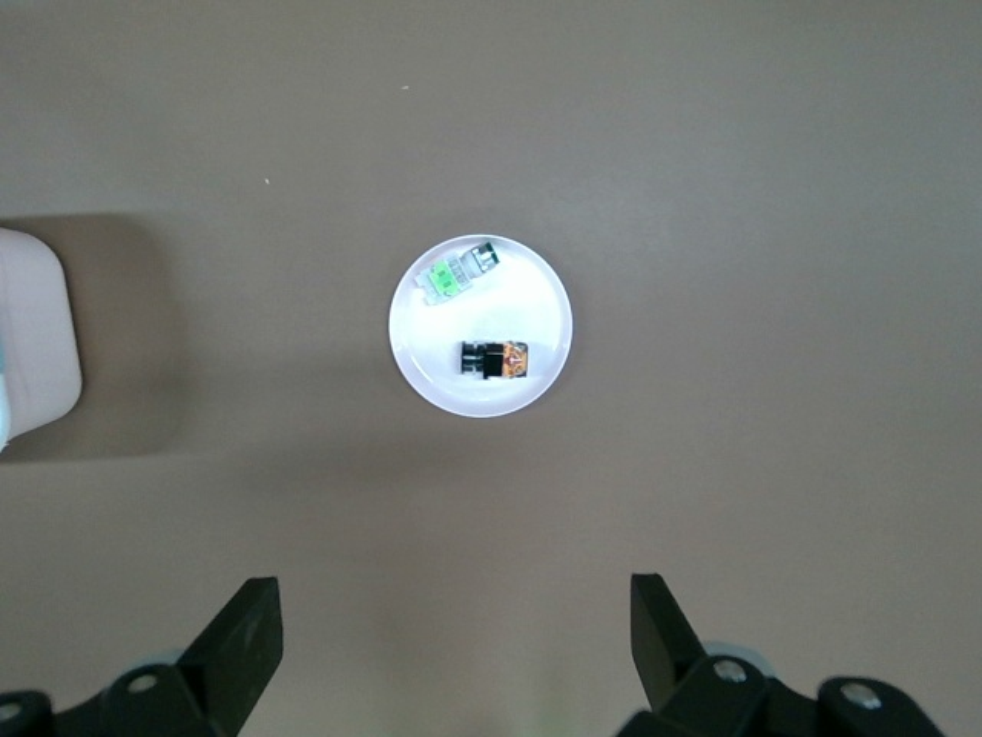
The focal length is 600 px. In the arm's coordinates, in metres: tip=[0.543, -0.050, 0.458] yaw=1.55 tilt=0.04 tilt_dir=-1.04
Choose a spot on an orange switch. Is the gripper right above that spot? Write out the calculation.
Orange switch: pixel (497, 360)
Going straight down, the gripper lands at: (496, 369)
Gap right in the picture ≈ 0.002 m
Gap up in the picture ≈ 0.009 m
Picture right, in the arm's axes = (cos(yaw), sin(yaw)) = (cos(1.55), sin(1.55)) = (0.021, 1.000)
Picture up, in the arm's axes = (-sin(yaw), cos(yaw)) = (-1.000, 0.021)
Move = gap right × picture right + gap up × picture up = 0.002 × (0.021, 1.000) + 0.009 × (-1.000, 0.021) = (-0.009, 0.002) m
New position = tip + move = (0.543, -0.050) + (-0.009, 0.002) = (0.534, -0.048) m
Length of the move = √((-0.009)² + 0.002²) = 0.009 m
Lined up (within 0.02 m)? 0.009 < 0.02, so yes
